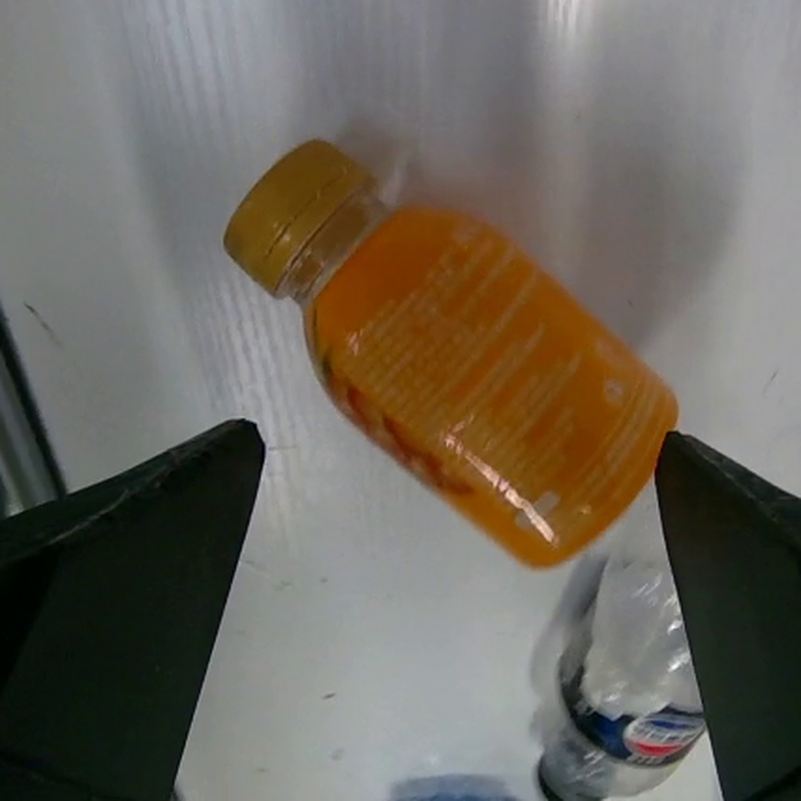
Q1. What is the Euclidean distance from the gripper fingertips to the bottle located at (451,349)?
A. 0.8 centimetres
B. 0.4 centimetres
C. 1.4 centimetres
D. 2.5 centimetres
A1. D

